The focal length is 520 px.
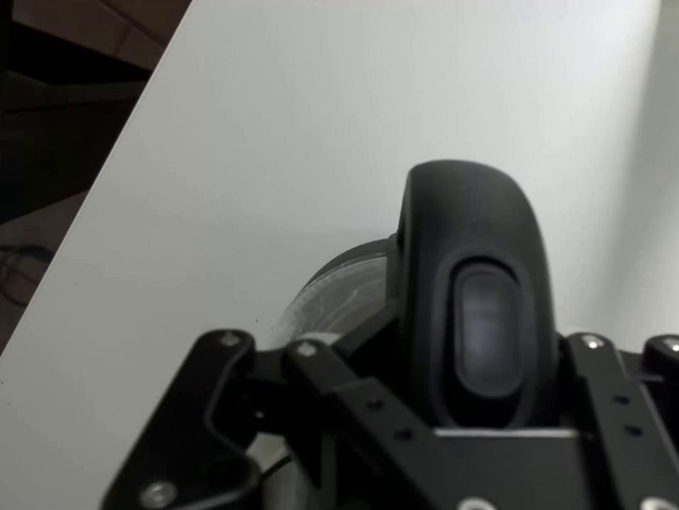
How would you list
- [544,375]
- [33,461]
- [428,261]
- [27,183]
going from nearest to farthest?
[544,375] < [428,261] < [33,461] < [27,183]

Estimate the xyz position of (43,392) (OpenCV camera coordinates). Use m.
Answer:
(-0.213, 0.099, 0.375)

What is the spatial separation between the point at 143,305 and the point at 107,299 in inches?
0.95

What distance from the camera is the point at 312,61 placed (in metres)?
0.286

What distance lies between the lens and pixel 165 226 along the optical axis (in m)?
0.326

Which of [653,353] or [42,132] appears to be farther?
[42,132]

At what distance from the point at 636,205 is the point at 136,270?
306 mm

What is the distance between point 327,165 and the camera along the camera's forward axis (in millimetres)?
304

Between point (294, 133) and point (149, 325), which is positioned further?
point (149, 325)

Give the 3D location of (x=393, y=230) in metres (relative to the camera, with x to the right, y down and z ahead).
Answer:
(0.033, -0.015, 0.313)

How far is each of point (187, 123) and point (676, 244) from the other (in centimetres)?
29.2

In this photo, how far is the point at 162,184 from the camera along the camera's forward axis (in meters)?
0.317

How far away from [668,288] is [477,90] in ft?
0.541

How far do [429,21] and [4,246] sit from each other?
119.0cm

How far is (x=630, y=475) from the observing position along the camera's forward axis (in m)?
0.074

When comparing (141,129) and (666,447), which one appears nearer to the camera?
(666,447)

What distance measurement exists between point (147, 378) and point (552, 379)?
0.321 m

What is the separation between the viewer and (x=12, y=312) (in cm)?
119.4

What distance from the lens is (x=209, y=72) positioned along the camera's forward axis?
11.53 inches

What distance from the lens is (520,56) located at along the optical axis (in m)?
0.276

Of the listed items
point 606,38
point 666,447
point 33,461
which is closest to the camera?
point 666,447

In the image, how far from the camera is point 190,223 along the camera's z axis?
32.3 centimetres

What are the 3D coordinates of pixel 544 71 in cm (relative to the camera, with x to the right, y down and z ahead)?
(11.0, -9.8, 27.7)
